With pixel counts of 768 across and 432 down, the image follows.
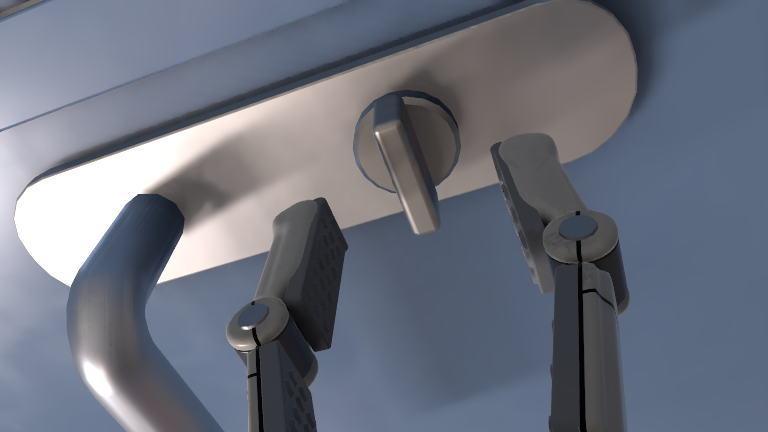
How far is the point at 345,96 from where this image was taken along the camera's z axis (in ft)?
0.547

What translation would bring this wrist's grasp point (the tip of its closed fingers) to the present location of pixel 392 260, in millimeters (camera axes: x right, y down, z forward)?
(-4, 11, 76)

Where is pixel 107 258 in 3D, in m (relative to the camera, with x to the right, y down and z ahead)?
(-0.071, 0.011, 0.156)

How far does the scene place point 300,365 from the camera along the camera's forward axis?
112 millimetres

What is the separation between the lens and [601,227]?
9.7cm

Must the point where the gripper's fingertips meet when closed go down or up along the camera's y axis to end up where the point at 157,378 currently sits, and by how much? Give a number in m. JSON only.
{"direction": "down", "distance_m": 0.037}

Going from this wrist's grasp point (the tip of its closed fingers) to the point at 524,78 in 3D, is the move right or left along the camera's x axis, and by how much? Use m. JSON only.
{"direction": "right", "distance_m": 0.031}

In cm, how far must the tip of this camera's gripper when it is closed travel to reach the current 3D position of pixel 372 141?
4.4

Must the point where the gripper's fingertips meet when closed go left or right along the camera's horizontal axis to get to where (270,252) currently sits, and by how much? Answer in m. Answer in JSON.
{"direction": "left", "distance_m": 0.031}

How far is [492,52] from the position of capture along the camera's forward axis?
16.0cm

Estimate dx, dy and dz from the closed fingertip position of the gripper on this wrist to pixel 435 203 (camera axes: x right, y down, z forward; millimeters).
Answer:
(6, -7, 30)

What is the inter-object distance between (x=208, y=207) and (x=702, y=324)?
178 mm

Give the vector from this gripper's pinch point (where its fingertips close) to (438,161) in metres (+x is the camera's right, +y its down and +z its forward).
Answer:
(0.008, -0.019, 0.038)

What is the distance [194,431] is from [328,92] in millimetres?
99

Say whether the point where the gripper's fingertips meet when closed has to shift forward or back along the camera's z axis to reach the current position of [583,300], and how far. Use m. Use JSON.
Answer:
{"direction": "back", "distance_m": 0.042}

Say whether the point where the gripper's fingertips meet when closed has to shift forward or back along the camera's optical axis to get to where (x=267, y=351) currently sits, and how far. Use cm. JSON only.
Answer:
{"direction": "back", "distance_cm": 2.7}

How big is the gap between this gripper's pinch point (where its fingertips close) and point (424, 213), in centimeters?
2.6

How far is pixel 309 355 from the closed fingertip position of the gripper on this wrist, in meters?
0.034

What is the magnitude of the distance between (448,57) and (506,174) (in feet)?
0.171

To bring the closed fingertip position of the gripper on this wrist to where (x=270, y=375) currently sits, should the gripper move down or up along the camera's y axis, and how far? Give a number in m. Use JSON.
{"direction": "down", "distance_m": 0.022}
